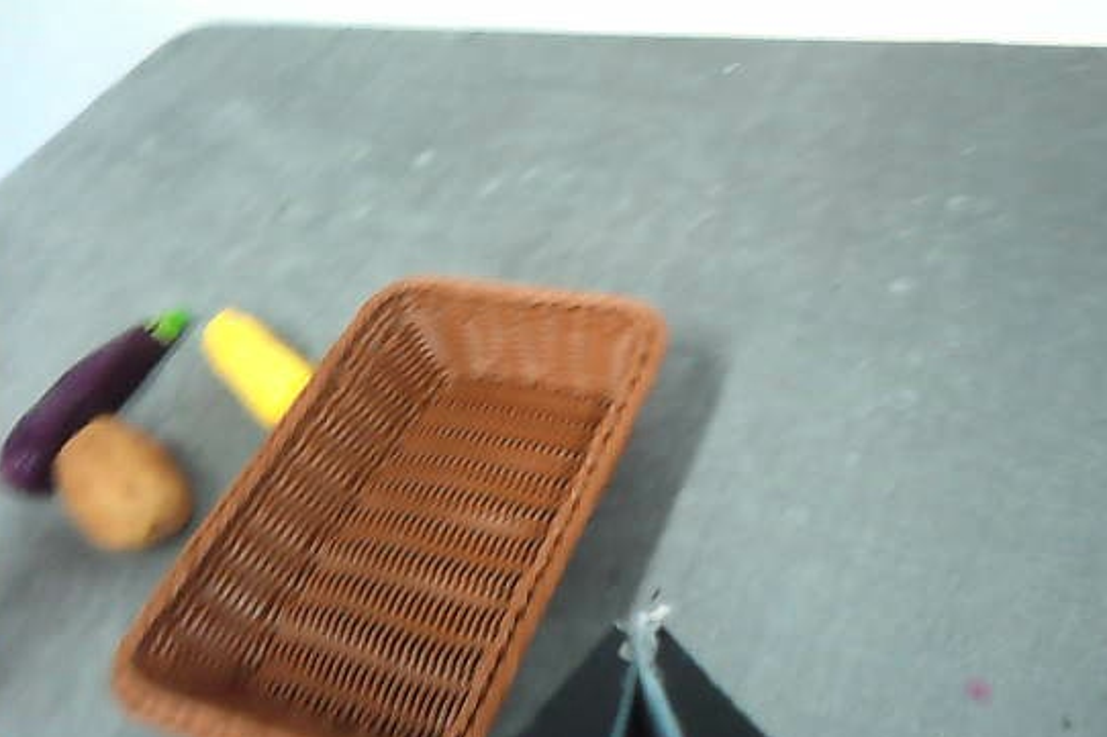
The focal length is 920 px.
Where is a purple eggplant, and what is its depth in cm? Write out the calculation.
Position in the image: (94, 388)
Edge pixels: (11, 483), (146, 322)
Size in the image = √((146 - 11)² + (483 - 322)²) = 210 px
True size ≈ 14.5 cm
Distance from the camera = focal length × true size / size in the image = 920 × 14.5 / 210 = 63.5 cm
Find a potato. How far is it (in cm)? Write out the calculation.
Position in the image: (123, 486)
Edge pixels: (77, 432), (162, 539)
Size in the image = √((162 - 77)² + (539 - 432)²) = 137 px
True size ≈ 8.1 cm
Distance from the camera = focal length × true size / size in the image = 920 × 8.1 / 137 = 54.4 cm
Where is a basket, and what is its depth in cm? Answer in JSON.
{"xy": [335, 633], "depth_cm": 47.4}
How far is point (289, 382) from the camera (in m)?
0.559
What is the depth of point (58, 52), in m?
0.921
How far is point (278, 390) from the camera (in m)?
0.558
